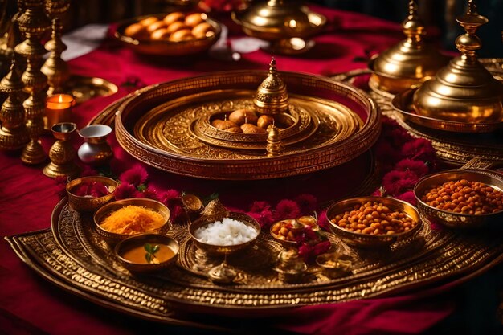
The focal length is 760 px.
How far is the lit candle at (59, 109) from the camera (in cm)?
267.8
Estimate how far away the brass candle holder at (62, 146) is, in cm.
232.2
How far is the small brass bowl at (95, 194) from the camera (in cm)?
206.6
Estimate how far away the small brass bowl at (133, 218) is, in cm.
201.6
